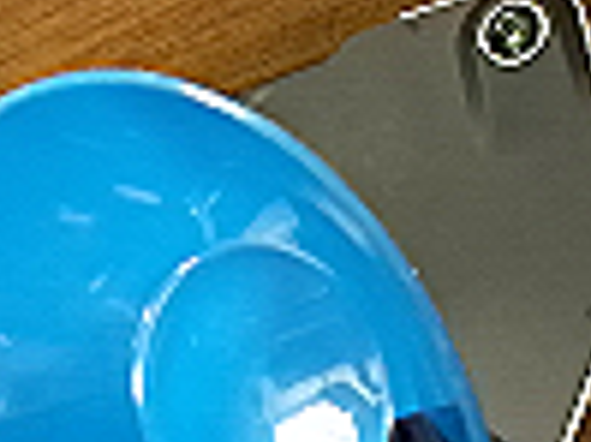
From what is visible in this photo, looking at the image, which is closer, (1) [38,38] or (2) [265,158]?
(2) [265,158]

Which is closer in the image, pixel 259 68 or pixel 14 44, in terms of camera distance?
pixel 259 68

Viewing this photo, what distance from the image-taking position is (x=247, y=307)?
7.60 inches

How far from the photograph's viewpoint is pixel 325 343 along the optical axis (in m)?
0.179

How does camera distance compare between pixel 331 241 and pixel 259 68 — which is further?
pixel 259 68

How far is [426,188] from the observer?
46.1 centimetres

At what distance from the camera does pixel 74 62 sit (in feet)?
3.502

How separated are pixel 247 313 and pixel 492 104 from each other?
328 millimetres

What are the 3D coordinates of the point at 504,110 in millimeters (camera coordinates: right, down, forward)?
(173, -92, 429)

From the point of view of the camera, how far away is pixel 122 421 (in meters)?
0.204

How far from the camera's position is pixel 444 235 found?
447 millimetres

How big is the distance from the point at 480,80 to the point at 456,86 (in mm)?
21

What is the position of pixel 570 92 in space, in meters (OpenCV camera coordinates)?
(0.218, -0.102, 0.406)

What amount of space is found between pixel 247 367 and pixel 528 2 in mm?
385

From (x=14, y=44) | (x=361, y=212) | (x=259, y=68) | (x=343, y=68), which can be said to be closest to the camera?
(x=361, y=212)

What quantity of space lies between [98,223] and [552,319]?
33.8 cm

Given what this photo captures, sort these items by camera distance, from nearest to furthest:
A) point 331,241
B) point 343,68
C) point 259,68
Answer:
point 331,241, point 343,68, point 259,68

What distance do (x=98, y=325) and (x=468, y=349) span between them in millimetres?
312

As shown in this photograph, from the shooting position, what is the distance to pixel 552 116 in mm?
412

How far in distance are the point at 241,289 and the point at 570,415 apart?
0.307 meters

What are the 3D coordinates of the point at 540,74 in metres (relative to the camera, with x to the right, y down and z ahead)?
(0.198, -0.119, 0.416)

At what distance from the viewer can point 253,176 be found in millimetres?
160

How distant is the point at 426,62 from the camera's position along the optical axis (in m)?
0.469
